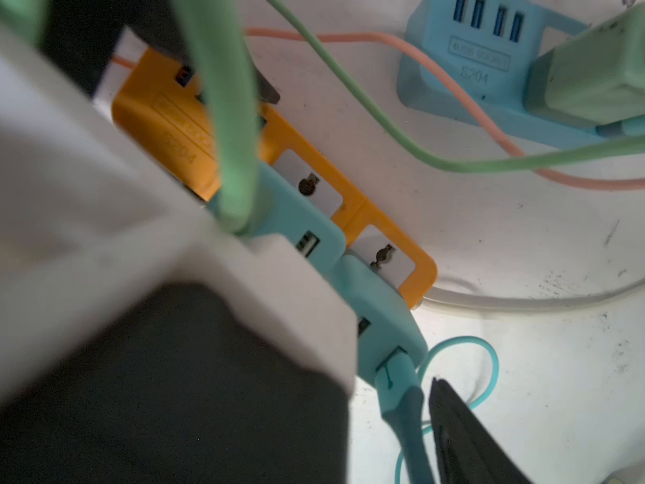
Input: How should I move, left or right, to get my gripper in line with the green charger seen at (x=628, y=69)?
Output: The green charger seen at (x=628, y=69)? right.
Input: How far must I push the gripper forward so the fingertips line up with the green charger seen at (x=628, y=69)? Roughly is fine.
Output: About 5cm, forward only.
